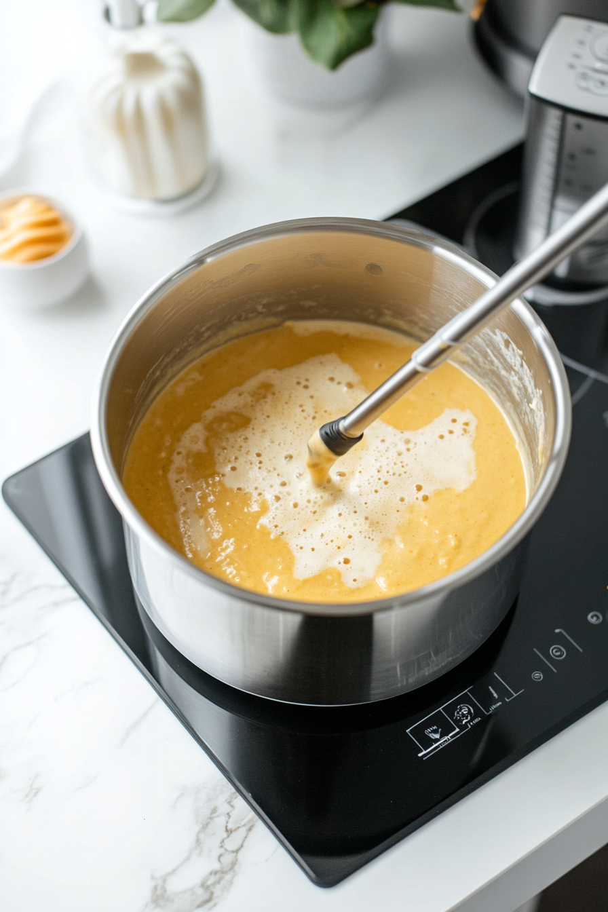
At what distance from the camera does the orange soup in pot appear? Give it in millimeters.
Answer: 755 mm
For this image, determine the depth of the point at (305, 258). Give it in millimeters.
Answer: 768 mm
the depth at the point at (579, 292)? Give it in millimeters.
Answer: 858 mm
how much further is the white ceramic canister at (148, 119) than the pot rim at (336, 607) from the cam
Give it in millimeters.
Answer: 251 mm
Range to the point at (485, 741)? Give it in millimeters.
Answer: 688 mm
